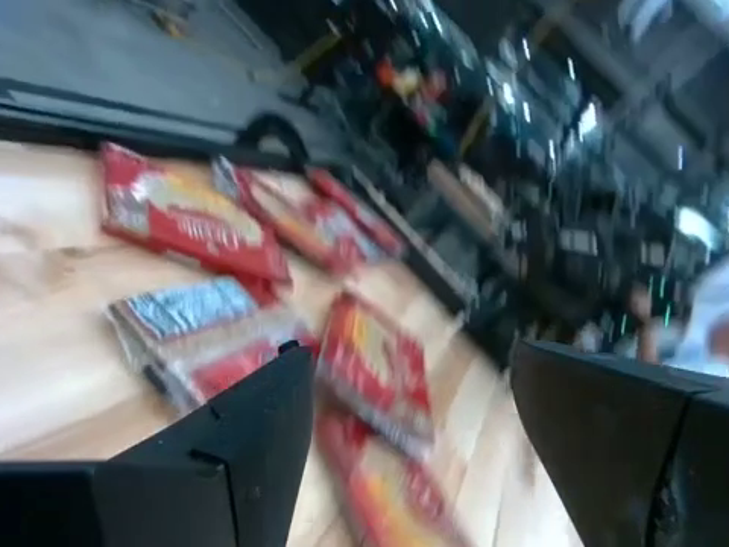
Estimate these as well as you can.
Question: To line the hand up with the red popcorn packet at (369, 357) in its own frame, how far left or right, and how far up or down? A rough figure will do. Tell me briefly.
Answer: Go 8 mm left and 152 mm down.

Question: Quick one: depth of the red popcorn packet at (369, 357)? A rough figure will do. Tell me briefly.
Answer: Looks like 420 mm.

